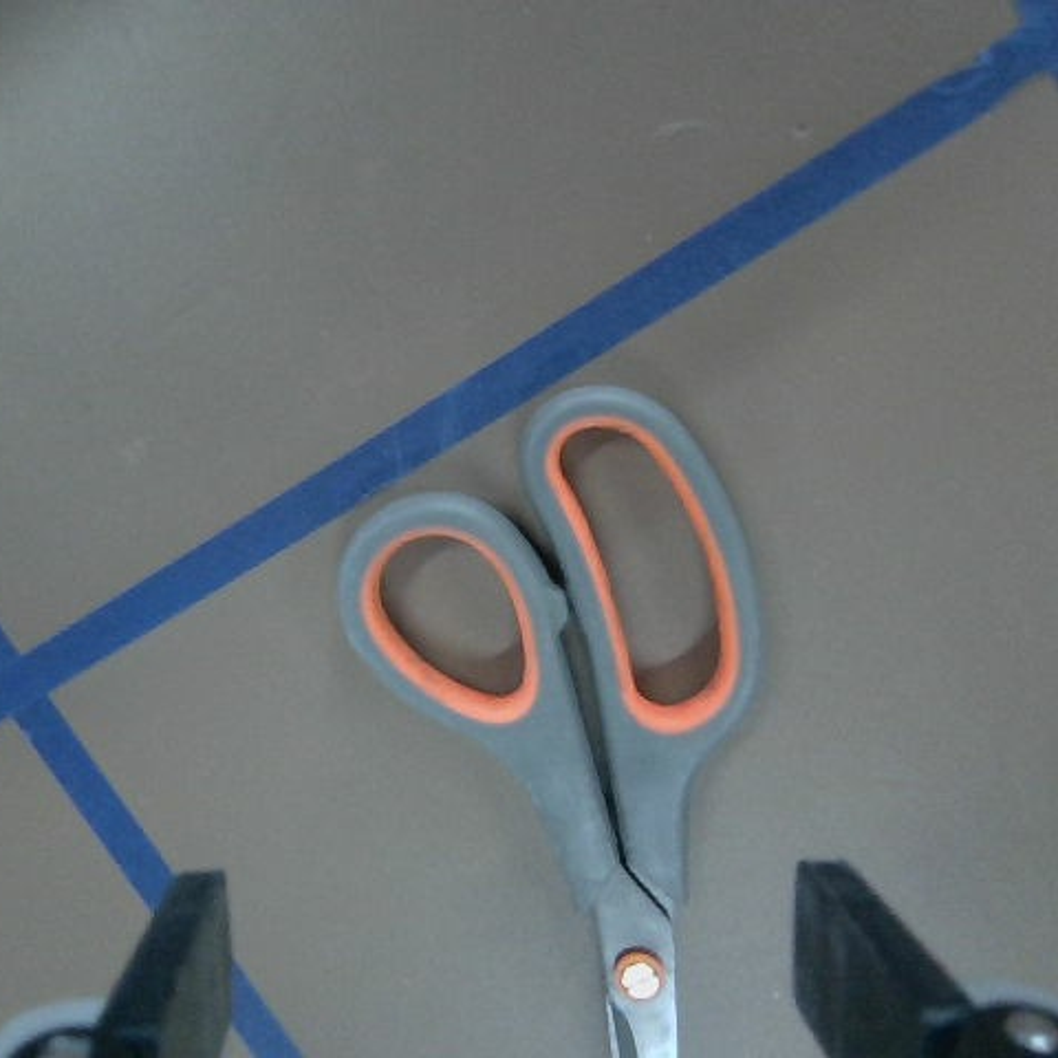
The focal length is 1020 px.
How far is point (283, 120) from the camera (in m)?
0.20
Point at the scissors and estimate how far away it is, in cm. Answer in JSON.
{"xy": [624, 869], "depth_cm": 21.8}
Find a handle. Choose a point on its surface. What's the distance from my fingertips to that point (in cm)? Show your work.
Where the fingertips would meet: pixel (506, 900), depth ~ 16.0 cm
Handle: pixel (653, 770), depth ~ 21.0 cm
Ahead = object depth - fingertip depth = 21.0 - 16.0 = 5.0 cm
Right of the fingertips ~ 3.4 cm
Down from the fingertips ~ -0.9 cm
Total distance = sqrt(ahead**2 + right**2 + down**2) = sqrt(5.0**2 + 3.4**2 + (-0.9)**2) = 6.1 cm
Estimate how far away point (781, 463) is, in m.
0.20
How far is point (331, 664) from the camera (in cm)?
21.6
